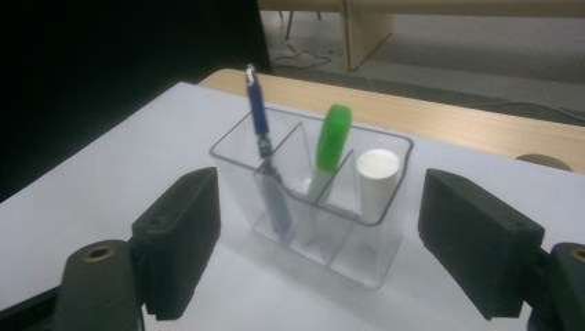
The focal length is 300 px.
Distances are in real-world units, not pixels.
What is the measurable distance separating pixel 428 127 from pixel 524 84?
1461mm

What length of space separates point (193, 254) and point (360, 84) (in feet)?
5.582

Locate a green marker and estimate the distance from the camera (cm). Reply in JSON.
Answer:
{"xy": [330, 148], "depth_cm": 19.0}

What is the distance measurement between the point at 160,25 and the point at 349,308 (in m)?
1.136

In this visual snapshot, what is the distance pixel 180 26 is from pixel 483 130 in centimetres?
109.6

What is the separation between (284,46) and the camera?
7.253 ft

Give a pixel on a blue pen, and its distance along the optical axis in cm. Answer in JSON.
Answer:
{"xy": [266, 159], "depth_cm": 21.6}

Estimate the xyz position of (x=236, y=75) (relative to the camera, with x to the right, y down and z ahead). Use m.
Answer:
(-0.107, -0.174, 0.578)

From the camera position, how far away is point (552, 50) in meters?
1.581

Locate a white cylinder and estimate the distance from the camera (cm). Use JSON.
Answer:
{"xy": [377, 179], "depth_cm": 18.3}

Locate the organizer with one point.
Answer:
(311,200)

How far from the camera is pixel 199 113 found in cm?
45.9

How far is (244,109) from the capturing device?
1.452 feet

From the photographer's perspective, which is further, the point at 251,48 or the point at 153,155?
the point at 251,48

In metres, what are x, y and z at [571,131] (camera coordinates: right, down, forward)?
(0.302, -0.036, 0.322)

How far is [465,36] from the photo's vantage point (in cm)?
185.4

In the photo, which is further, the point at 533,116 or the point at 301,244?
the point at 533,116

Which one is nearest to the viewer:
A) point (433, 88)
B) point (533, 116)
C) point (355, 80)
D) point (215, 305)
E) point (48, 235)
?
point (215, 305)

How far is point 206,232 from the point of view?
85 millimetres

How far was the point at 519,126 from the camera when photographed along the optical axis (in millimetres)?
342

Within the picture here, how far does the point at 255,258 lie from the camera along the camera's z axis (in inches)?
10.33
